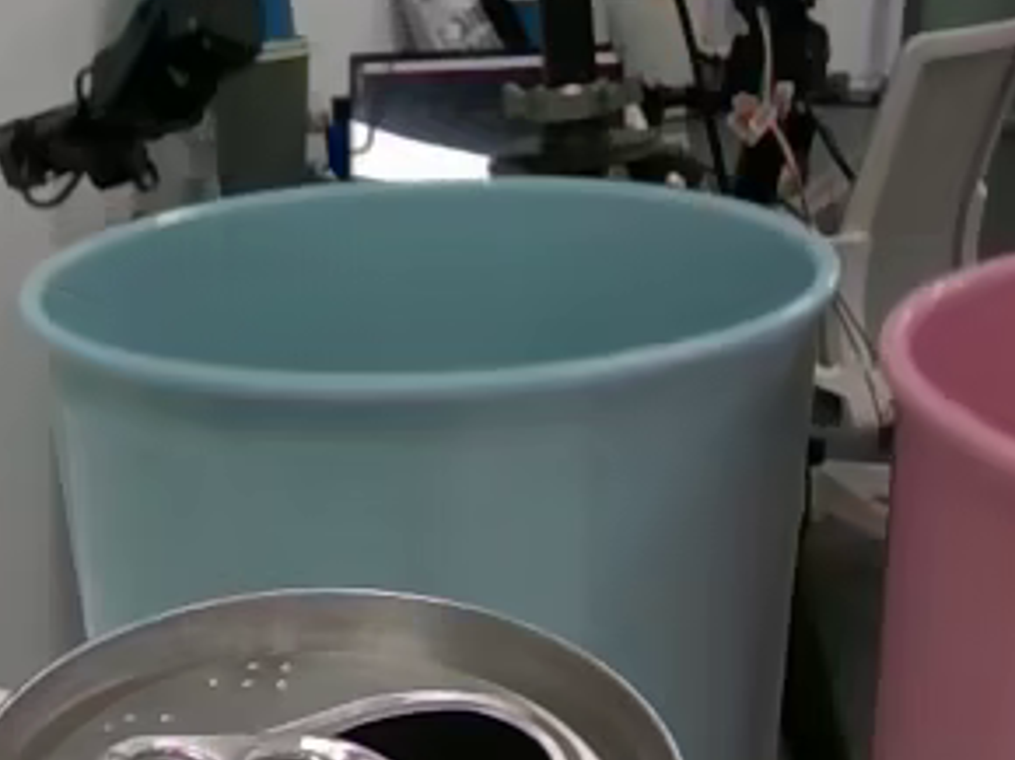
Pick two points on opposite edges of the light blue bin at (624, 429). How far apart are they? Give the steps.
Real span ≈ 13.7 cm
Edge pixels: (63, 468), (793, 559)
Span in pixels = √((793 - 63)² + (559 - 468)²) = 736 px
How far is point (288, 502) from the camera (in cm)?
22.3
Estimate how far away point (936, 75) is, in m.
1.915
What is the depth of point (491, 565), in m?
0.223
